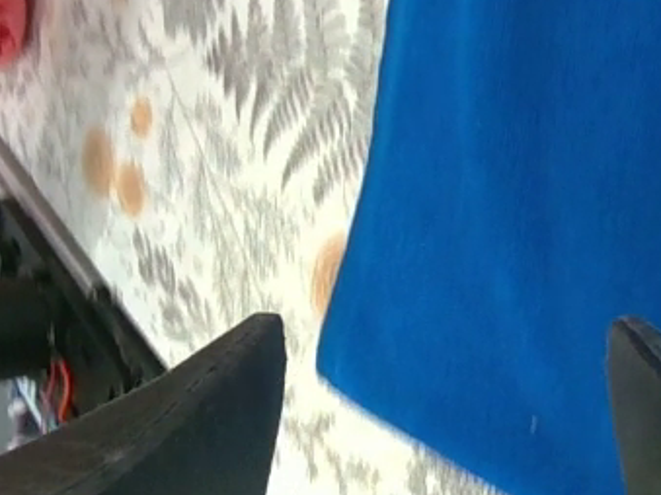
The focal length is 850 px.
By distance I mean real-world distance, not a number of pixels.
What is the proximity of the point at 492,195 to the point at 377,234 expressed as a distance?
0.06 metres

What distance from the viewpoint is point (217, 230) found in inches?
15.64

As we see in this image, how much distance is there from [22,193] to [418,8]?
0.37 metres

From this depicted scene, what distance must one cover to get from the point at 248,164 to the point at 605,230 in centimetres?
18.7

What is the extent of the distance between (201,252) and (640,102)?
0.24m

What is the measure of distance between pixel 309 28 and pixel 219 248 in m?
0.11

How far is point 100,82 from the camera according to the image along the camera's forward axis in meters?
0.48

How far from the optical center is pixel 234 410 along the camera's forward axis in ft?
0.39

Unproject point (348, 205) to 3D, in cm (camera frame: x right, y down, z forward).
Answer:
(0.8, -1.6, 32.6)

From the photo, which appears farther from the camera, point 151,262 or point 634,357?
point 151,262

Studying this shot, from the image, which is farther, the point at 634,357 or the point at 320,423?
the point at 320,423

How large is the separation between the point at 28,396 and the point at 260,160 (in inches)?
11.55

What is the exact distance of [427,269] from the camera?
293 millimetres

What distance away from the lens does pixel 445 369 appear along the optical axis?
0.29 m

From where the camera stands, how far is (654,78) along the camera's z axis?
213 mm

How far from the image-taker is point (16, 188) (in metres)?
0.58

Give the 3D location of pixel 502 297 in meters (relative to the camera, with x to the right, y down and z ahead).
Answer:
(0.056, 0.016, 0.268)

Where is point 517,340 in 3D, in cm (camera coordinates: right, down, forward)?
(6.0, 2.9, 26.4)

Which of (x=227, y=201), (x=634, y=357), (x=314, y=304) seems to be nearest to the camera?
(x=634, y=357)

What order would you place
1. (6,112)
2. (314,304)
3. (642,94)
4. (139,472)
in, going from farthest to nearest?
1. (6,112)
2. (314,304)
3. (642,94)
4. (139,472)

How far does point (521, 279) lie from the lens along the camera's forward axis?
260 millimetres

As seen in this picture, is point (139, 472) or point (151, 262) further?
point (151, 262)

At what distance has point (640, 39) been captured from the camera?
216 mm
